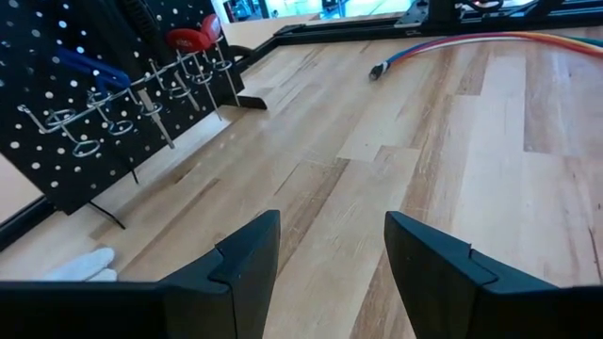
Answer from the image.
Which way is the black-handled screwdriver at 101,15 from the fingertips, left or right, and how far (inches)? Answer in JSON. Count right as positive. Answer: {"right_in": -7.9}
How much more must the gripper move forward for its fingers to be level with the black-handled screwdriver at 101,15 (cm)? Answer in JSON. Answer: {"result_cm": 21.8}
